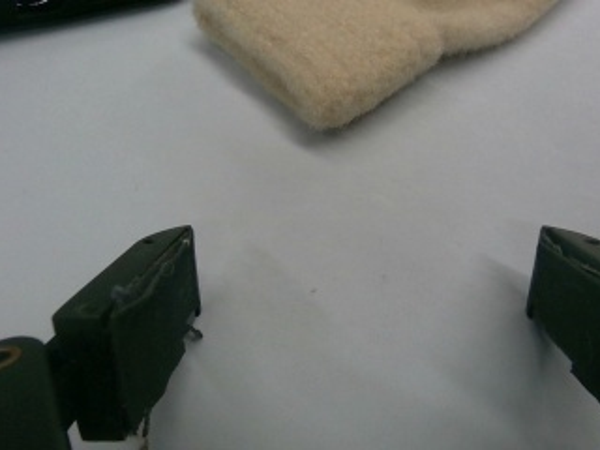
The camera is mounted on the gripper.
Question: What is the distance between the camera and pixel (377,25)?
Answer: 4.9 in

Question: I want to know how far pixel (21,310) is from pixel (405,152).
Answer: 4.4 in

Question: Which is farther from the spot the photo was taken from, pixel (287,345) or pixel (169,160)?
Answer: Pixel (169,160)

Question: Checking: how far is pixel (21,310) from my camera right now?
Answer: 4.2 in

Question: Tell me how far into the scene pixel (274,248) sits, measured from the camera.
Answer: 4.4 in

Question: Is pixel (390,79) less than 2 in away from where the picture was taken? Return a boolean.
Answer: False

